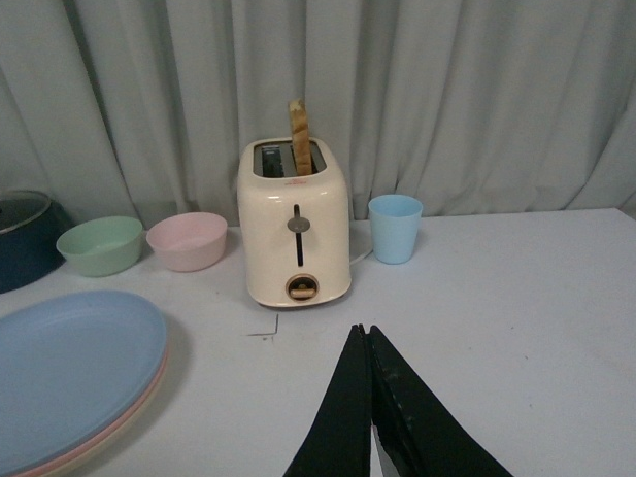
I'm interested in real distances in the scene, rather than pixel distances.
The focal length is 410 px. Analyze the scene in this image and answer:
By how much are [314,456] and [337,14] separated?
55.7cm

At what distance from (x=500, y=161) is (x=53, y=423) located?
27.06 inches

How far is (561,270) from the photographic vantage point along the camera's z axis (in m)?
0.587

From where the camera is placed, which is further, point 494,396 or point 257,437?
point 494,396

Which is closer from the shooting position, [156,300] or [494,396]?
[494,396]

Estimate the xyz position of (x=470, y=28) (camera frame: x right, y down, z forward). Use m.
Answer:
(0.206, -0.285, 0.554)

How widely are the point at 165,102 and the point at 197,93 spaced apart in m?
0.051

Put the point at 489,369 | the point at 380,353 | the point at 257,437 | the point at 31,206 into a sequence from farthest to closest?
1. the point at 31,206
2. the point at 489,369
3. the point at 257,437
4. the point at 380,353

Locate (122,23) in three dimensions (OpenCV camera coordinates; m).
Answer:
(-0.250, -0.276, 0.520)

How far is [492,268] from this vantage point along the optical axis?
0.596 m

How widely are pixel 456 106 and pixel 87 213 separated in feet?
2.025

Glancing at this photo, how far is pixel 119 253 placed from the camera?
0.596 metres

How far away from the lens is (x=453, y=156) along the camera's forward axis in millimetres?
658

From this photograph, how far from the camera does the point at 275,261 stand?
18.60 inches

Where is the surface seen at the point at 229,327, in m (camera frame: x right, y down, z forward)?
(-0.108, 0.108, 0.498)

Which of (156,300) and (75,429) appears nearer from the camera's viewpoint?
(75,429)

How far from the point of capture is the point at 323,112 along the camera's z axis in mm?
589

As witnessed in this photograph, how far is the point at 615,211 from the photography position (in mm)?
740

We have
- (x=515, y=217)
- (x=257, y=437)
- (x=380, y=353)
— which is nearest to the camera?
(x=380, y=353)

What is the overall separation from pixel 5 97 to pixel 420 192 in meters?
0.641

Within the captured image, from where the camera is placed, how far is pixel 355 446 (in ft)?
0.203

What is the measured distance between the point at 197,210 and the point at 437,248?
1.319 feet

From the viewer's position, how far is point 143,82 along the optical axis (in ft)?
1.839
